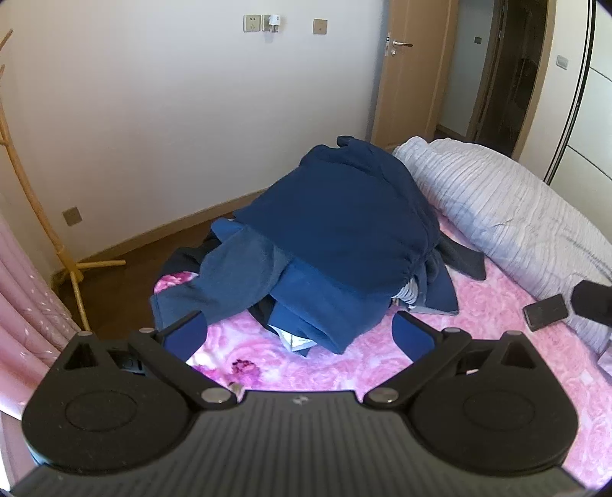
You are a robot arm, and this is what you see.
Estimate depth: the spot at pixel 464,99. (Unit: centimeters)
267.6
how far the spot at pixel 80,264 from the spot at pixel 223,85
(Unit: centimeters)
104.6
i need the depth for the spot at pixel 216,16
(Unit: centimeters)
80.7
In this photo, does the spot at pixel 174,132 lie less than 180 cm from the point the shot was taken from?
Yes
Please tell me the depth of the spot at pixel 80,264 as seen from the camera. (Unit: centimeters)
104.4
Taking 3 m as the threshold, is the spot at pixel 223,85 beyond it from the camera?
No
